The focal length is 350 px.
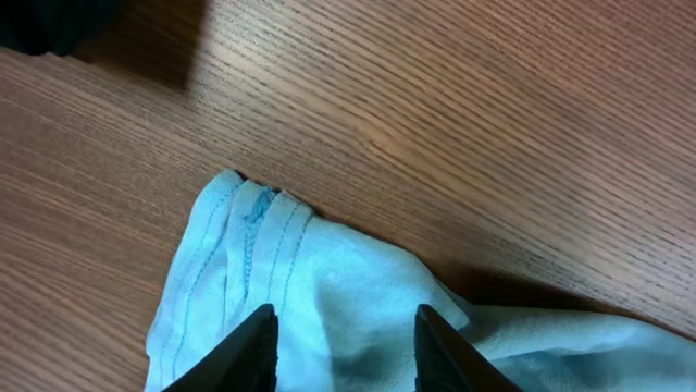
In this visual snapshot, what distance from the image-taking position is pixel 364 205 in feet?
0.47

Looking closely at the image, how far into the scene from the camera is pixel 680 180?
13.6 centimetres

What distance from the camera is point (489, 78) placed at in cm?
13.1

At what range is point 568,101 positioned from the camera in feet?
0.43

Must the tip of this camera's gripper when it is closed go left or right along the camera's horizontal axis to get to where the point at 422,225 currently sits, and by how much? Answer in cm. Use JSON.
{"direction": "right", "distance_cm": 3.1}

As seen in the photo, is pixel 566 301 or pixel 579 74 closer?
pixel 579 74

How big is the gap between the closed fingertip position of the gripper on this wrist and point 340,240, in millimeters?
49

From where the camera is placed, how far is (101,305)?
0.533 ft

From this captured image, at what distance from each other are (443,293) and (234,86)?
0.384ft

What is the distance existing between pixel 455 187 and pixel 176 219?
0.385ft

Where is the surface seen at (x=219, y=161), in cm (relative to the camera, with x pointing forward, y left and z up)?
(14.4, 5.3, 1.4)

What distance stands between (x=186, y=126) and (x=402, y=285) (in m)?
0.11

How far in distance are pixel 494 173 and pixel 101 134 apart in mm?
160

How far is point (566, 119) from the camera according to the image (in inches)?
5.24

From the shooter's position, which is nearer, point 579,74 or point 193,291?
point 579,74

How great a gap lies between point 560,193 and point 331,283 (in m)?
0.10

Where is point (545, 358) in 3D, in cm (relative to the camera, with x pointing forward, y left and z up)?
(14.9, -8.4, -6.9)

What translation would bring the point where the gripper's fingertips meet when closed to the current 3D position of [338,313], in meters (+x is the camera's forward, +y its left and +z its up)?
(0.049, 0.003, -0.014)

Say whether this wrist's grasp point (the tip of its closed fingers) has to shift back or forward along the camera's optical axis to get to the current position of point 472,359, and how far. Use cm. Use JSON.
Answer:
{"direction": "back", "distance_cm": 3.1}

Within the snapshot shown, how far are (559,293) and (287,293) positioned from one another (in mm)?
115

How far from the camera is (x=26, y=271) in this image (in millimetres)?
160

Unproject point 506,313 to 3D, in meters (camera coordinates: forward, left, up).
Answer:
(0.146, -0.066, -0.048)

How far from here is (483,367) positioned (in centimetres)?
6.2

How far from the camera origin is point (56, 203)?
152mm
